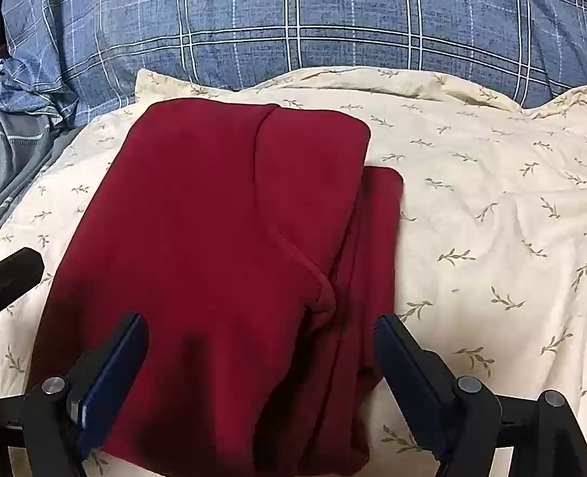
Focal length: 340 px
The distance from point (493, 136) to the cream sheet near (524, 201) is 11.1 cm.
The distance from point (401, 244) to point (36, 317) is 27.2 cm.
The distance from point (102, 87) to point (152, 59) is 11.2 cm.
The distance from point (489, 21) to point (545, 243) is 29.9 cm.
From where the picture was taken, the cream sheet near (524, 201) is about 21.6 cm away.
